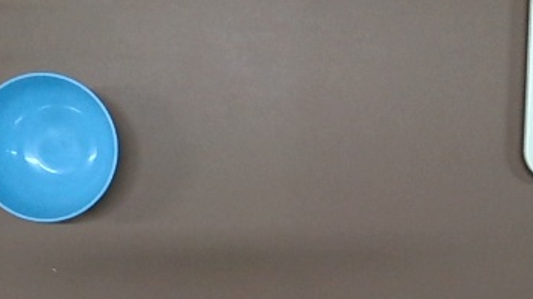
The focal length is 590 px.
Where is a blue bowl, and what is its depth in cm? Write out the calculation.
Pixel: (44, 135)
Edge pixels: (44, 73), (44, 220)
Span in the image = 220 - 73 = 147 px
Actual span ≈ 13.5 cm
Depth = focal length × actual span / span in the image = 590 × 13.5 / 147 = 54.2 cm
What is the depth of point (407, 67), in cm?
56.9
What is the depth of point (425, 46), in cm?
56.7
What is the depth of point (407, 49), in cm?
56.8
